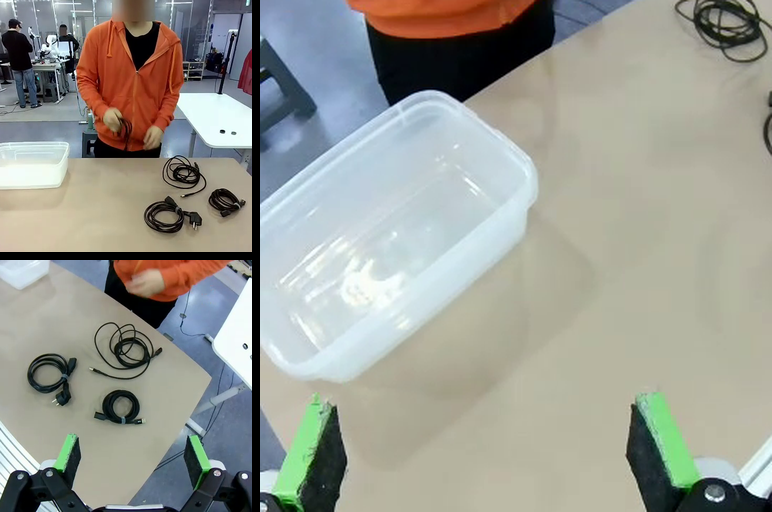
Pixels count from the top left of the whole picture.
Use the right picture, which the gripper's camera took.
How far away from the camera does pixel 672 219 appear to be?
0.616 meters

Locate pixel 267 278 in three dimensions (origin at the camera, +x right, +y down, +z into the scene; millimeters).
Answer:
(-299, 26, 576)

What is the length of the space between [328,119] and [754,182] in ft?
5.970

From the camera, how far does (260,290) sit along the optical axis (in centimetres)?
55.0

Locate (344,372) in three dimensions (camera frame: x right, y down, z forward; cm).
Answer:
(-17.9, 12.2, 51.3)

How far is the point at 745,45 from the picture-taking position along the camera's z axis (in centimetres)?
76.5

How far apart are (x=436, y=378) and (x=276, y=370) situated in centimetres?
20.1

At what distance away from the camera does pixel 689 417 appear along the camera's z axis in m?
0.501

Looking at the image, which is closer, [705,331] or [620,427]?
[620,427]

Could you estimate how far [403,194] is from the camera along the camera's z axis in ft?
2.138

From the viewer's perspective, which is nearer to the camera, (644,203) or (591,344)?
(591,344)

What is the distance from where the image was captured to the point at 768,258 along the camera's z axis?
57.8 cm

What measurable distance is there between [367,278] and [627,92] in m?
0.451

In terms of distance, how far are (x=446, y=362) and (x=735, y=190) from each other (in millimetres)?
421

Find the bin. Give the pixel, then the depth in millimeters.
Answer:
(381, 231), 632 millimeters

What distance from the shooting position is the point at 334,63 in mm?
2195

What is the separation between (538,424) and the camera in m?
0.514
